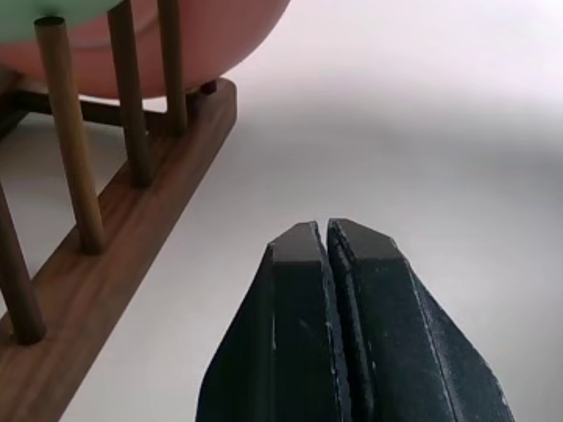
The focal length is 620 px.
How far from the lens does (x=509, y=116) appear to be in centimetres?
32.3

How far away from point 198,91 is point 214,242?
3.57 inches

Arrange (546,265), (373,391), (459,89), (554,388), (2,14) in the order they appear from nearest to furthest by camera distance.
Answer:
(373,391) < (2,14) < (554,388) < (546,265) < (459,89)

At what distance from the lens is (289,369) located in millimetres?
64

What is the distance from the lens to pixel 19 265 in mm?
161

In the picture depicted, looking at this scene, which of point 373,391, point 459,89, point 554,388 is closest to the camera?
point 373,391

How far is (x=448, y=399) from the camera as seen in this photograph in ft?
0.21

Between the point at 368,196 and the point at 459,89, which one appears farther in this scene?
the point at 459,89

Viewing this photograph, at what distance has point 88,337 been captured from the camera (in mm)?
186

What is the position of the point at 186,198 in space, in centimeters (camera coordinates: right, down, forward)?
(-3.9, -0.5, 25.3)

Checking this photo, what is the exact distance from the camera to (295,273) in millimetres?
79

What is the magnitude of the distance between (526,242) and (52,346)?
0.18 m

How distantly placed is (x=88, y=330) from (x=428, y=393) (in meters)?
0.14

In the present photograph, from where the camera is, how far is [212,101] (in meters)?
0.29

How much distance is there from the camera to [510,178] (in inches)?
10.93

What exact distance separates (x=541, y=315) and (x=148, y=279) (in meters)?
0.14

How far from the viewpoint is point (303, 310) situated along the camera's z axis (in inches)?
2.82

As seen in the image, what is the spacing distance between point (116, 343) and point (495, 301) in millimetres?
129

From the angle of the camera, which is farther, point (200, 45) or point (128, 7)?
point (200, 45)

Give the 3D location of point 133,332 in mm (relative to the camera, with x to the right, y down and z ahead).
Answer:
(-48, 40, 202)

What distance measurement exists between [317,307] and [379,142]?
23.1 cm

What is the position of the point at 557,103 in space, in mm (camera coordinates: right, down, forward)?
(150, -59, 337)

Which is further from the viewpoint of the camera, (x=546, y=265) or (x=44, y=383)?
(x=546, y=265)
